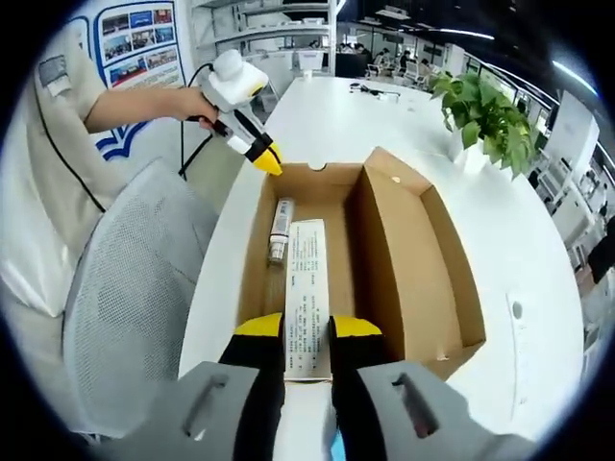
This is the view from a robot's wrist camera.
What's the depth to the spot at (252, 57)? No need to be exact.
The estimated depth of the spot at (252, 57) from the camera is 1511 millimetres.
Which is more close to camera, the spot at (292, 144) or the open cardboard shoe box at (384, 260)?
Looking at the spot at (292, 144) and the open cardboard shoe box at (384, 260), the camera sits closer to the open cardboard shoe box at (384, 260).
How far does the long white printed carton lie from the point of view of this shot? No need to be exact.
The depth of the long white printed carton is 126 millimetres.
